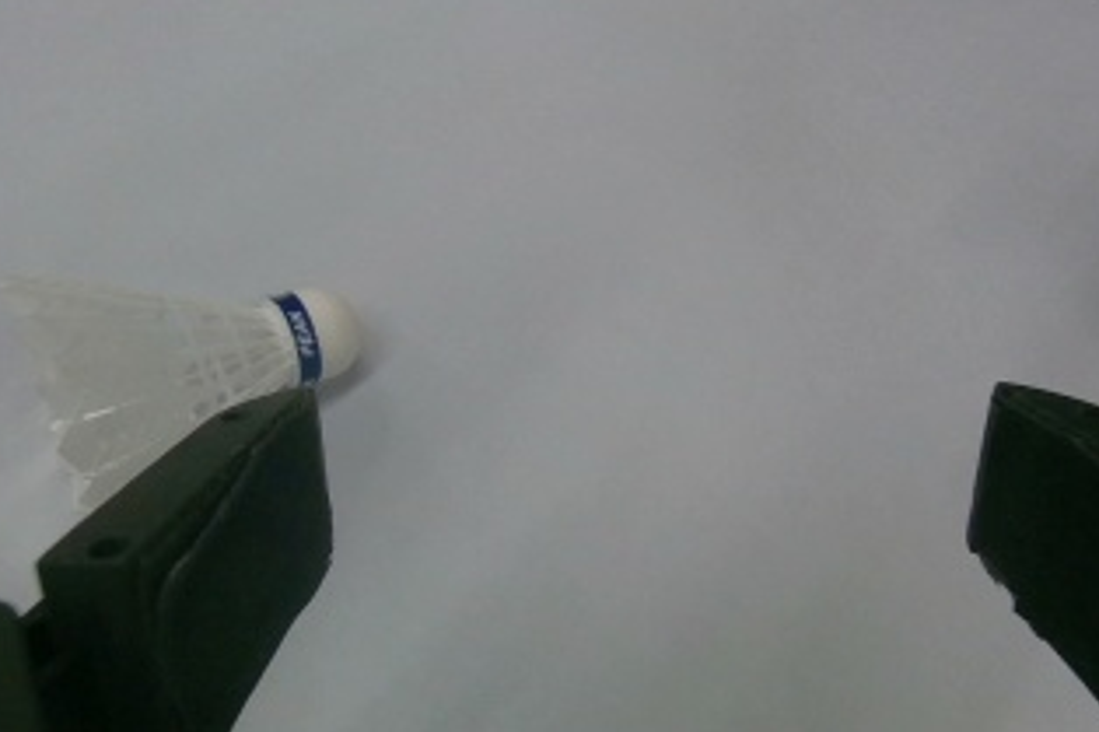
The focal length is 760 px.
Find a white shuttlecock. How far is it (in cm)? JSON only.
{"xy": [155, 362], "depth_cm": 16.9}
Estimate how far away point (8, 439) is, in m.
0.20
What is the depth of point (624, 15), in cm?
30.4
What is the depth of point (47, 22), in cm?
24.6
